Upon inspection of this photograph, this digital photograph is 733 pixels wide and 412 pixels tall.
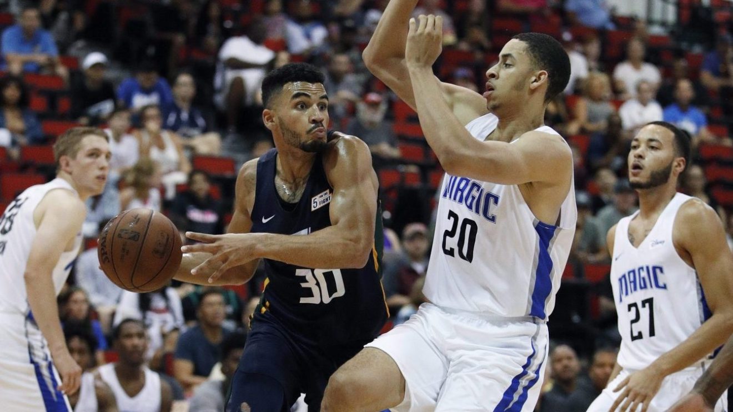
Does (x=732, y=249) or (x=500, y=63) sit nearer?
(x=500, y=63)

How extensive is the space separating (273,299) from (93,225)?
5.28m

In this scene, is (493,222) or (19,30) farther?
(19,30)

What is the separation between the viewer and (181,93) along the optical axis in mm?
11656

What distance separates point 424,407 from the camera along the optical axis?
13.2 ft

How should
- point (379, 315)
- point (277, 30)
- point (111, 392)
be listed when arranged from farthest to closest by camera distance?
point (277, 30), point (111, 392), point (379, 315)

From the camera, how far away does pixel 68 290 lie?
7.89 meters

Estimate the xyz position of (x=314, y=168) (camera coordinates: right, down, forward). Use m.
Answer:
(-0.25, -0.18, 4.64)

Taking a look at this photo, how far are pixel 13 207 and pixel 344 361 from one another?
2139mm

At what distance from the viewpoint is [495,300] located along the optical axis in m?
4.11

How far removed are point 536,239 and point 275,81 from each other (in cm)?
145

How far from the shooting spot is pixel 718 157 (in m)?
14.0

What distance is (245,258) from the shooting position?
13.0 feet

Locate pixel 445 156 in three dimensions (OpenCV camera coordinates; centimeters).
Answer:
(31, -19, 383)

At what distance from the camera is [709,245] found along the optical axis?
4.94 meters

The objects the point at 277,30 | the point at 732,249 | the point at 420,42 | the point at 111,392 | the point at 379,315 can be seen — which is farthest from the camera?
the point at 277,30

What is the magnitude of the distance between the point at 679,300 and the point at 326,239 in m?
1.99

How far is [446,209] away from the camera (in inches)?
168

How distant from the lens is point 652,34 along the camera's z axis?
18.1m

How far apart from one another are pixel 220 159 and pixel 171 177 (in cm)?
78

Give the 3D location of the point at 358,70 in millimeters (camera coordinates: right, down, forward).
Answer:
(-111, -1856, 13398)

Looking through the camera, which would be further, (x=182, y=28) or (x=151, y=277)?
(x=182, y=28)

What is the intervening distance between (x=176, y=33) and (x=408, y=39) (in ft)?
31.4
